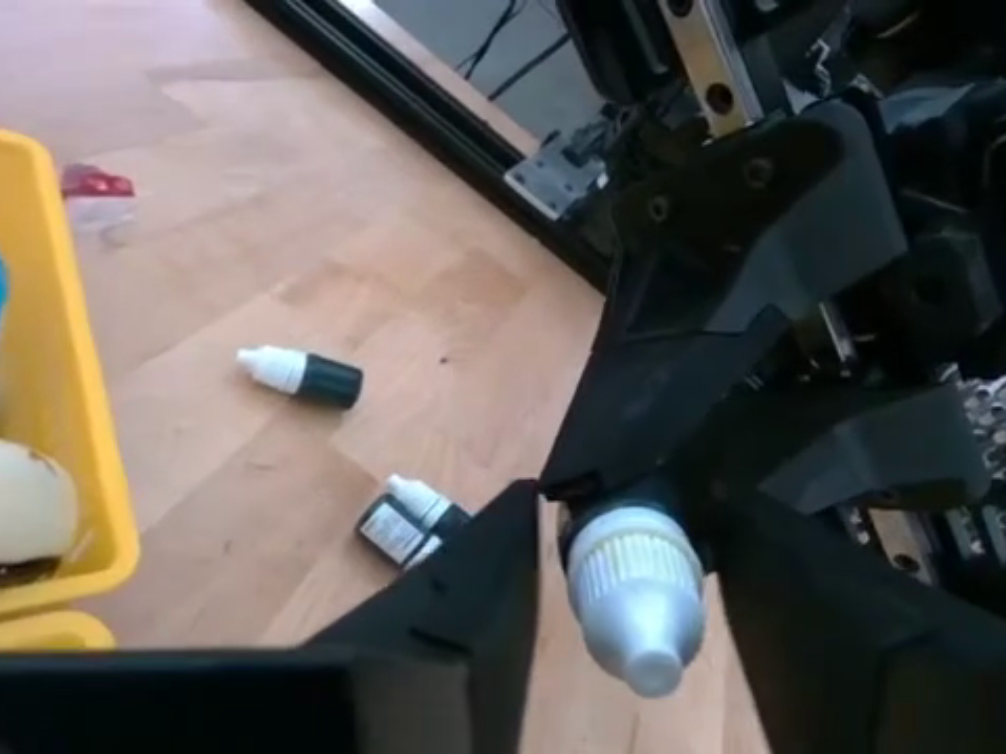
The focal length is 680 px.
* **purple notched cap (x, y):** purple notched cap not visible
